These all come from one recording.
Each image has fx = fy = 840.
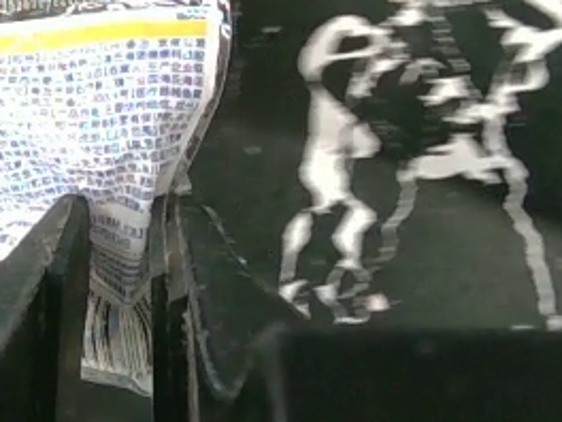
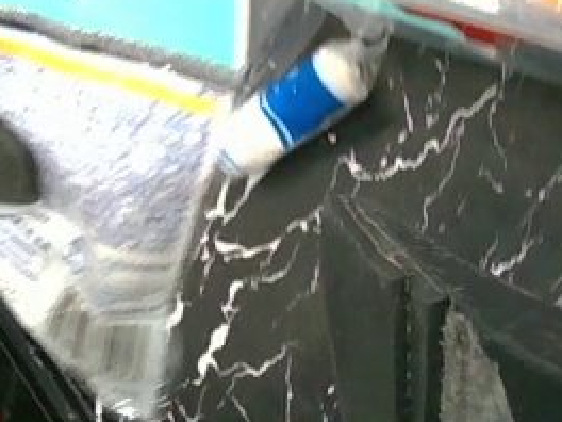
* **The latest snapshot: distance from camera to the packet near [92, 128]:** 0.161 metres
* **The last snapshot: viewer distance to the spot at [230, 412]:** 0.429 metres
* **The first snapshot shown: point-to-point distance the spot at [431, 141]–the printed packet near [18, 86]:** 0.104 metres
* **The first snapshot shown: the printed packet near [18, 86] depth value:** 0.137 metres
